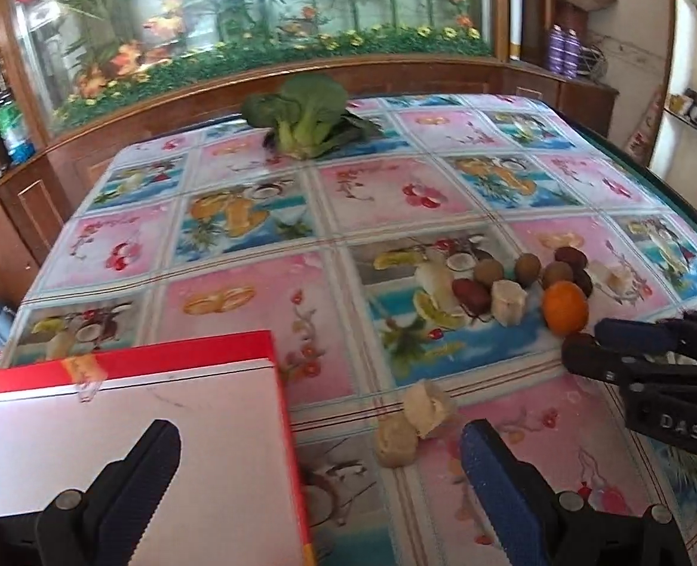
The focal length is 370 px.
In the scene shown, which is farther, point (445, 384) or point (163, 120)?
point (163, 120)

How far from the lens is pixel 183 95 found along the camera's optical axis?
970 mm

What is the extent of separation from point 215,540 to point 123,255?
0.262 meters

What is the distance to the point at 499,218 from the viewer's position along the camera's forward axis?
298 mm

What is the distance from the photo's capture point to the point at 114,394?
0.175m

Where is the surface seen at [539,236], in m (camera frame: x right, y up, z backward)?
(0.162, 0.043, -0.280)

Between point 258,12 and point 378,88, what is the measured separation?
1.597 ft

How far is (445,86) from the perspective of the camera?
3.892 feet

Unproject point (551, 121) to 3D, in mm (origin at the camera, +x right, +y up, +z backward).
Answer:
(344, 280, -509)

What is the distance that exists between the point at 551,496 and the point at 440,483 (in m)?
0.092

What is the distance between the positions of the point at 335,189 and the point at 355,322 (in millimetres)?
166

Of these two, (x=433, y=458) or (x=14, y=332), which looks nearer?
(x=433, y=458)

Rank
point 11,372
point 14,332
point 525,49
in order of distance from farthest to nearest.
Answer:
point 525,49
point 14,332
point 11,372

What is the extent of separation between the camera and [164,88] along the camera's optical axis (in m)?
0.972

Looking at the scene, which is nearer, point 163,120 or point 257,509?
point 257,509

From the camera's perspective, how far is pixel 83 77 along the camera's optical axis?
856 mm

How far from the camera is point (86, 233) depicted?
31.7cm

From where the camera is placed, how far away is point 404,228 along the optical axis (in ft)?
0.950

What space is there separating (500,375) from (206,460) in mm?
162

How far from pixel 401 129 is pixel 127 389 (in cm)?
43.4

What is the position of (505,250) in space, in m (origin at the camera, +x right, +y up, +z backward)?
(0.122, 0.027, -0.267)

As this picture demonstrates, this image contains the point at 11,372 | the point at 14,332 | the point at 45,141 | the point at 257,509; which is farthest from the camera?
the point at 45,141

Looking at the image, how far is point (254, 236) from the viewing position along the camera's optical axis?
29.2cm
